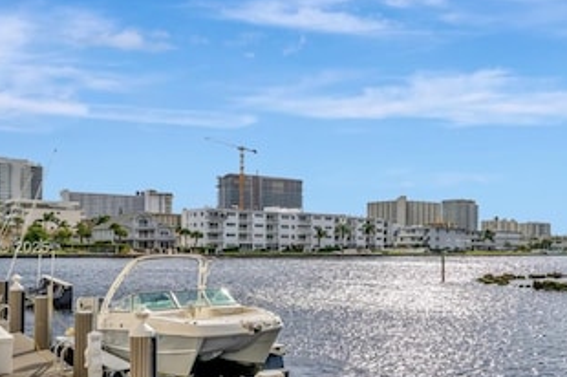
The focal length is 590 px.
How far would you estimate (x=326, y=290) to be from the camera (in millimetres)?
60811

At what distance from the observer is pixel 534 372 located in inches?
763

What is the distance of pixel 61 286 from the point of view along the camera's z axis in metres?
43.4

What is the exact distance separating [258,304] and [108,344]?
28.5 m

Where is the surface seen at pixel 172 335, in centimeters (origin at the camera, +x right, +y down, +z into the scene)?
(-262, 367, 1492)

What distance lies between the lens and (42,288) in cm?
4771

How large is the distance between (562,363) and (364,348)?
29.5 feet

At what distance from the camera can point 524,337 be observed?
2749cm

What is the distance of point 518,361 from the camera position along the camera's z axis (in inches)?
847

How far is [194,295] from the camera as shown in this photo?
17734 mm

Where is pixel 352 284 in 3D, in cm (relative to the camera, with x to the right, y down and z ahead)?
(831, 1153, 6885)

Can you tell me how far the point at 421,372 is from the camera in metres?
20.8

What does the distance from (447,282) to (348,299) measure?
2613cm

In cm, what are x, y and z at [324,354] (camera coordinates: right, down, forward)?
(183, 723, 2503)

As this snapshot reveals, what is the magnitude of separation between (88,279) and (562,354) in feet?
212

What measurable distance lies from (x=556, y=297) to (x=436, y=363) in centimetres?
3265

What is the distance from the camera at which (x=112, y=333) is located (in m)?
17.7
